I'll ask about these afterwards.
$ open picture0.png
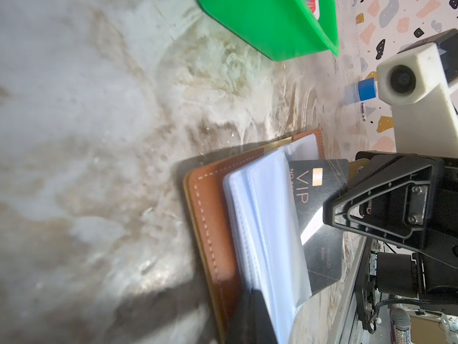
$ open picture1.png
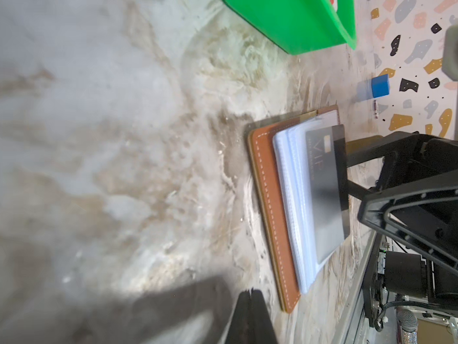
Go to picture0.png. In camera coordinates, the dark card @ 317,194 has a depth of 14.1 cm.
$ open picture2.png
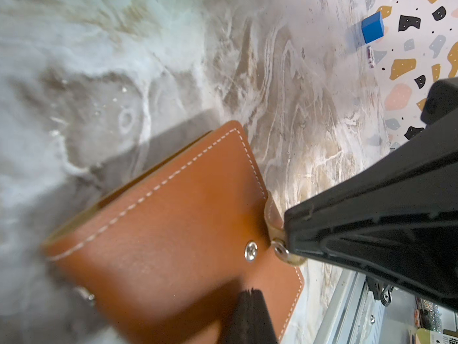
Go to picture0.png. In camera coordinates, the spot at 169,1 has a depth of 9.0 cm.
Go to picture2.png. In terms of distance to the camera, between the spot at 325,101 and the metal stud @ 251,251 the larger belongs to the spot at 325,101.
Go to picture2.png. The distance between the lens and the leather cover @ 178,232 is 7.6 cm.
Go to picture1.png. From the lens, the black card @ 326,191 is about 14.7 cm away.
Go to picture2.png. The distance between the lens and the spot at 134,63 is 8.9 cm.
